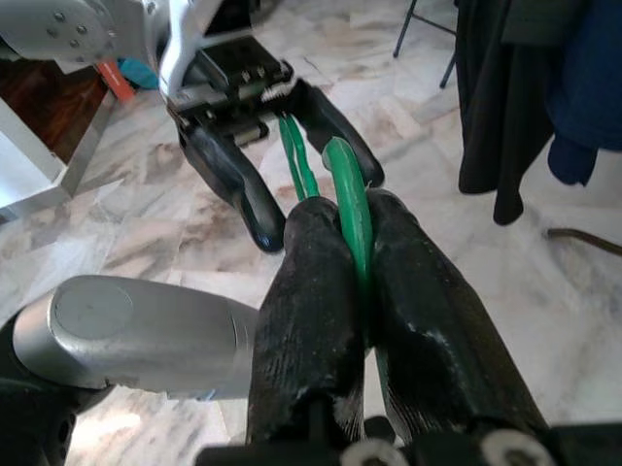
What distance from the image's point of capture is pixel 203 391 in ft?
1.059

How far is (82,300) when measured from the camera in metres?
0.272

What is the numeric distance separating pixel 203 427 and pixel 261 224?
843mm

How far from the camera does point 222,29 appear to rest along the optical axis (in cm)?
19.3

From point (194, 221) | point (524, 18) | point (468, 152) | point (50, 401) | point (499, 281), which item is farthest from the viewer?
point (194, 221)

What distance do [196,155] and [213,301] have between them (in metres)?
0.171

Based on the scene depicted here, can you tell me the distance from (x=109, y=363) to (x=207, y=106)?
189mm

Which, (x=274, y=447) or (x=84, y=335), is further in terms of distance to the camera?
(x=84, y=335)

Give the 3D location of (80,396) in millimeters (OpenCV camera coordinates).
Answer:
(-158, 115, 266)

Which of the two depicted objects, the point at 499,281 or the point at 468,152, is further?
the point at 499,281

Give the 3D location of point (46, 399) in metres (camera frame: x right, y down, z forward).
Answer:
(-0.167, 0.108, 0.246)

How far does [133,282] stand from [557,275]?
3.186 ft

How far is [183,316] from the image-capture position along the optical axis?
30.1cm

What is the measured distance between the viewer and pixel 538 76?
0.366 metres

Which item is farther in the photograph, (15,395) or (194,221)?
(194,221)

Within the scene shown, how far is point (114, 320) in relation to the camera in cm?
27.0

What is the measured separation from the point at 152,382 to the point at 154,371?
0.042 ft

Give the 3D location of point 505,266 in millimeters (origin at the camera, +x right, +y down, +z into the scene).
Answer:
(492, 96, 977)

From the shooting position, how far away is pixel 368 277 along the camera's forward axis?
0.069 meters

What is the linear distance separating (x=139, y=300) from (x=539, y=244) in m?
1.003

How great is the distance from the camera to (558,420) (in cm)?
77.6

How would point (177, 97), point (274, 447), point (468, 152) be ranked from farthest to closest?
1. point (468, 152)
2. point (177, 97)
3. point (274, 447)

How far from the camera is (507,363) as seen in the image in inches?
2.71
